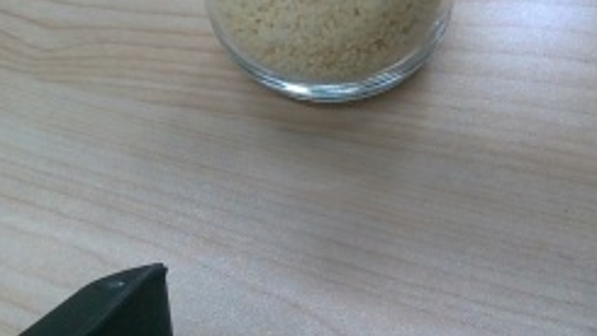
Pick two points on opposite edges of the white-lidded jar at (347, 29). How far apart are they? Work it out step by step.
Physical size ≈ 5.3 cm
Edges: (215, 29), (444, 29)
Apparent size = 444 - 215 = 229 px
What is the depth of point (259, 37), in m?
0.114
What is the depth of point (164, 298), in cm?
8.1
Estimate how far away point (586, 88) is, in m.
0.137
